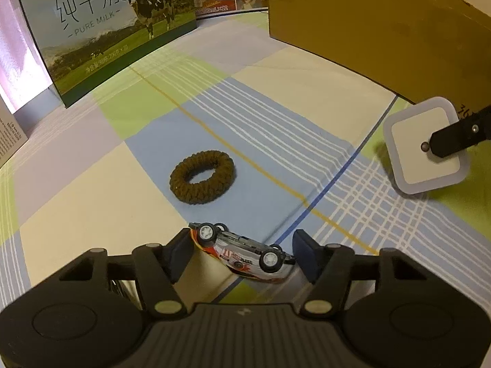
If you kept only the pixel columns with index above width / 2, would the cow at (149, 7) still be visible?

no

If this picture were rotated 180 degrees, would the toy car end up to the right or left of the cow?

left

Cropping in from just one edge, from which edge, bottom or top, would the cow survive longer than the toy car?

bottom

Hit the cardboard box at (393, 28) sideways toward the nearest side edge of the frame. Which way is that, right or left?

right

